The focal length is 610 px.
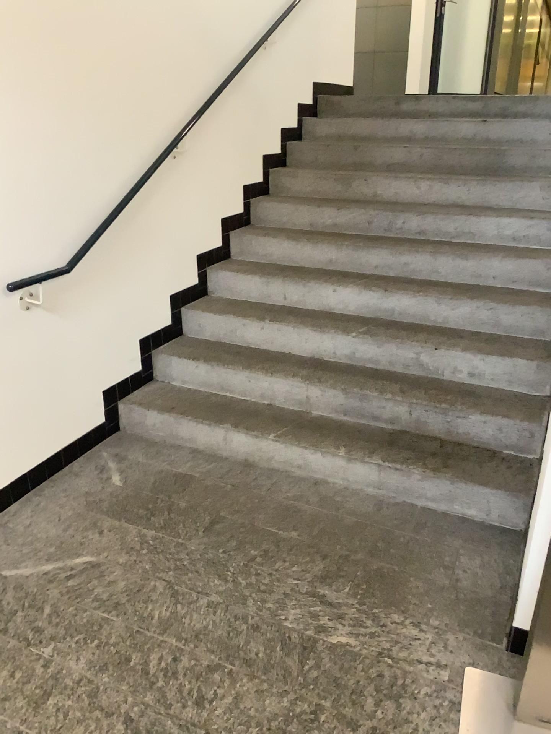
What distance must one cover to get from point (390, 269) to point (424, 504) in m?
1.43

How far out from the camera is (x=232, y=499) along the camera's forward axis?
8.30 ft

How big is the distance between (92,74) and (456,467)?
219 cm

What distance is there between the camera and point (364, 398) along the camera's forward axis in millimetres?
2830

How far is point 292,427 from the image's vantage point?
9.16 feet

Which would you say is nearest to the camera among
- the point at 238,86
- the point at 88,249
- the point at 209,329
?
the point at 88,249

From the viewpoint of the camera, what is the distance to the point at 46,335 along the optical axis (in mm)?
2510

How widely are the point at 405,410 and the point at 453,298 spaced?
2.54ft

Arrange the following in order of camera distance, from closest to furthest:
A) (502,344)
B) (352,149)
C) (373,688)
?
(373,688) → (502,344) → (352,149)

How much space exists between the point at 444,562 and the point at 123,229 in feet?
6.50

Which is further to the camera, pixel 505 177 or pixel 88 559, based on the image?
pixel 505 177

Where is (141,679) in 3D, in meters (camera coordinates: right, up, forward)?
(-0.37, -0.90, 1.72)

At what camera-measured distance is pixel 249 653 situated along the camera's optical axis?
1.80 metres

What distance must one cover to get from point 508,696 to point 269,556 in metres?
0.87

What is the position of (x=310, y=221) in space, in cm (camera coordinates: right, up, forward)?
(22, 86, 382)

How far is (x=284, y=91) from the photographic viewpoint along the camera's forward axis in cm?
434

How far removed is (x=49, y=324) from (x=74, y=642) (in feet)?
4.09

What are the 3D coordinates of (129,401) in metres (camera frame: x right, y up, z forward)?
(-0.72, -0.21, 3.05)

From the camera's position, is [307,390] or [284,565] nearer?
[284,565]

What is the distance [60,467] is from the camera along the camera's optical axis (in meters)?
2.69

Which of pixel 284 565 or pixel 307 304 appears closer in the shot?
pixel 284 565

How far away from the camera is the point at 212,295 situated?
356 centimetres

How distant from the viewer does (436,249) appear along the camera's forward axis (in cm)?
344
